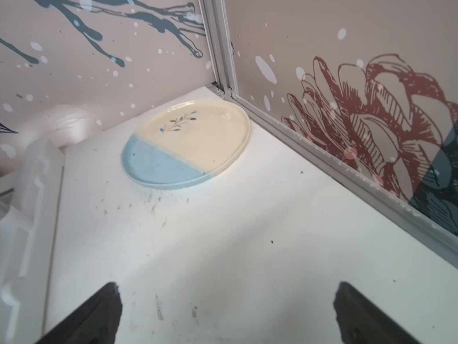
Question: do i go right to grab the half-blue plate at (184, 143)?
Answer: no

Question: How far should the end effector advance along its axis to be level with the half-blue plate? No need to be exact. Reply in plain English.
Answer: The axial distance from the jaws to the half-blue plate is 10 in.

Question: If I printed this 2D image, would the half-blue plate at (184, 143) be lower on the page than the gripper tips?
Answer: No.

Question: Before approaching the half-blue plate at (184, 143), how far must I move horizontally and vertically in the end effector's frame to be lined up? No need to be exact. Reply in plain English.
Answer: In the tool frame, pointing the fingers straight at the half-blue plate at (184, 143) calls for a shift of 3 in left and 1 in down.

